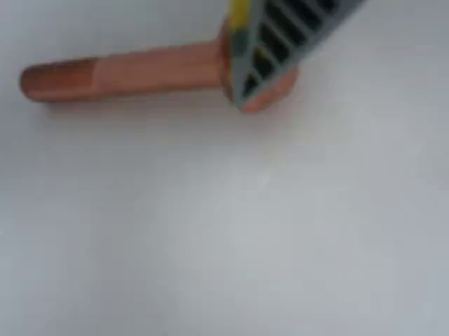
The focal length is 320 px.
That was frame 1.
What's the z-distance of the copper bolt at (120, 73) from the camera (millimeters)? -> 104 mm
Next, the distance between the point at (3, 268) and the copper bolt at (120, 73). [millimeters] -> 93 mm
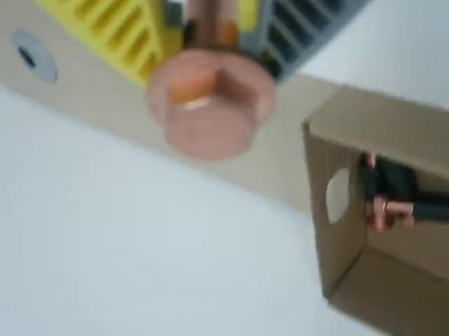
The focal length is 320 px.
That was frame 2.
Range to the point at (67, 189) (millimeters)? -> 345 mm
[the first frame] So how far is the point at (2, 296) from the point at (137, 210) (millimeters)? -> 63 mm
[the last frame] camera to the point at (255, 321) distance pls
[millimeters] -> 355 mm
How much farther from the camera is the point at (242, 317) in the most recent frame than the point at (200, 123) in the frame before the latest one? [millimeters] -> 206 mm
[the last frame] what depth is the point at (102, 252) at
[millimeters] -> 347 mm
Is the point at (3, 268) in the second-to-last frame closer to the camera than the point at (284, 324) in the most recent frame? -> yes
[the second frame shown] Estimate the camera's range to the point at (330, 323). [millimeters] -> 342 mm
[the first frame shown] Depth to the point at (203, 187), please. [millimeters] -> 156 mm
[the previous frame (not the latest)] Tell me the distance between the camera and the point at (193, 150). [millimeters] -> 151 mm
